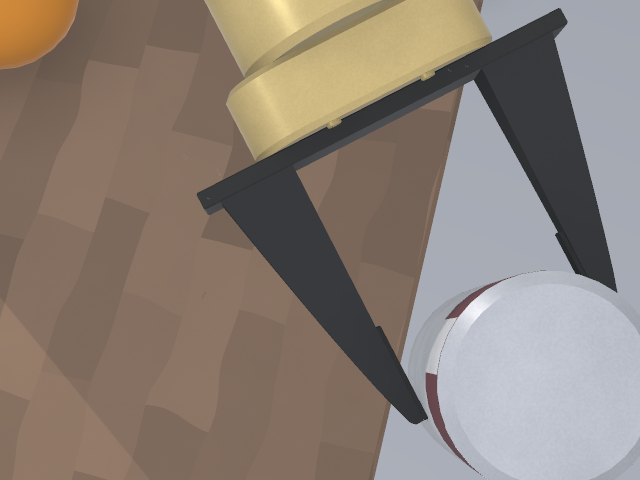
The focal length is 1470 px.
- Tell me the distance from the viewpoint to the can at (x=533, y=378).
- 42cm.
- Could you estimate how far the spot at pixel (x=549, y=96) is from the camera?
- 48cm.
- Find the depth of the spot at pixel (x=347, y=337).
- 48cm.
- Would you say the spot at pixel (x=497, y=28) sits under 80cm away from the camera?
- No.
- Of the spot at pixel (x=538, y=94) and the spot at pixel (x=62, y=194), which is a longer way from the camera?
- The spot at pixel (x=62, y=194).
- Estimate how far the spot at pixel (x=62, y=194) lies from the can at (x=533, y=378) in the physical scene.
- 26cm.
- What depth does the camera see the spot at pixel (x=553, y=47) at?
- 48cm.
